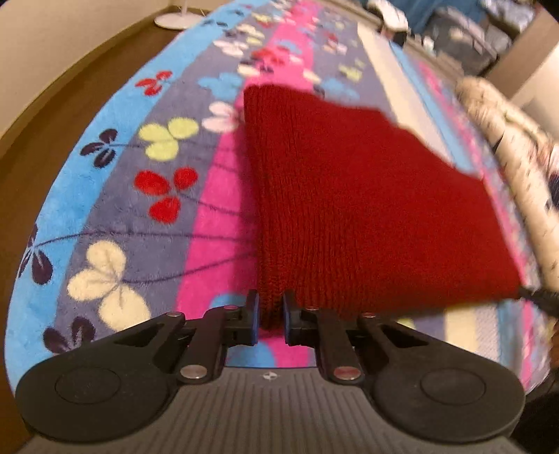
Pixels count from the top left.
far object point column 118, row 282 vs point column 61, row 150	Point column 61, row 150.
camera depth of point column 180, row 178	22.6 cm.
sensor-to-point column 295, row 48 distance	48.8 cm.
distance camera to point column 150, row 271	18.0 cm.
point column 217, row 25 distance from viewpoint	44.7 cm.
